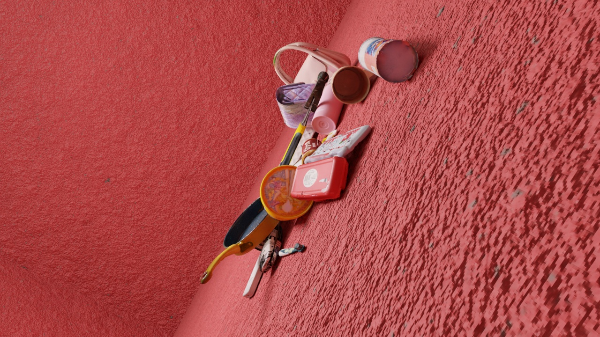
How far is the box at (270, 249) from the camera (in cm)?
102.7
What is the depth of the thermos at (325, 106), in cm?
116.3
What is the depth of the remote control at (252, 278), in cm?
109.7
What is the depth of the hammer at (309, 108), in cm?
118.5
